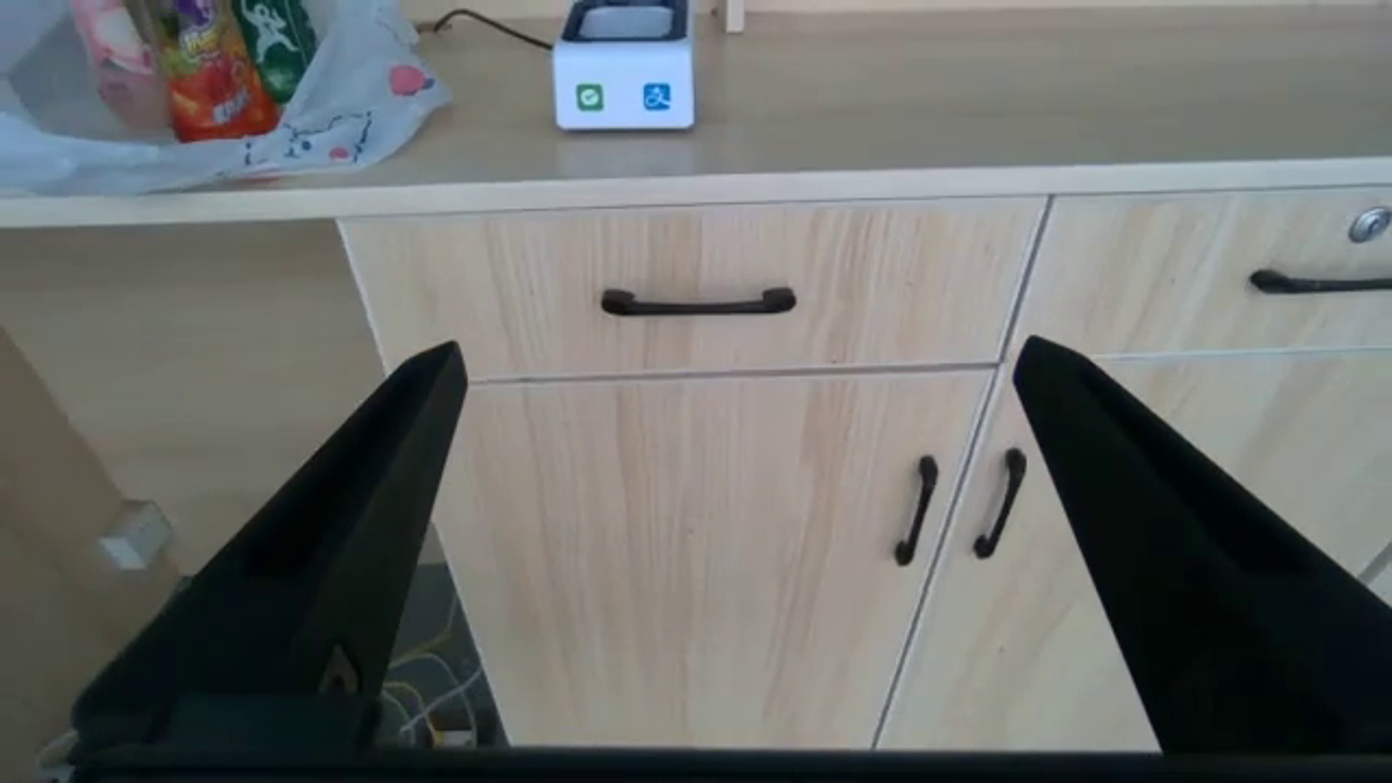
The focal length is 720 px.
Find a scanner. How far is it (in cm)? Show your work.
Location: (625, 77)
Opposite edges: (553, 65), (692, 65)
Apparent span = 692 - 553 = 139 px
True span ≈ 9.3 cm
Depth = focal length × true span / apparent span = 720 × 9.3 / 139 = 48.2 cm
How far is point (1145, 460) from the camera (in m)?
0.09
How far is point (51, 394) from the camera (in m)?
1.09
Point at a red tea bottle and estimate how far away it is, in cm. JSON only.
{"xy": [214, 66], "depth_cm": 43.9}
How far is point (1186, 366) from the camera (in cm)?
58.8
